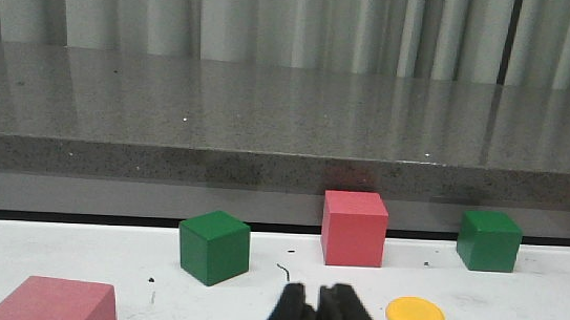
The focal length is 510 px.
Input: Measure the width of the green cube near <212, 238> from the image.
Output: About 65 millimeters.
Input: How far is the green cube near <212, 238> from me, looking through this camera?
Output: Its depth is about 462 millimeters.
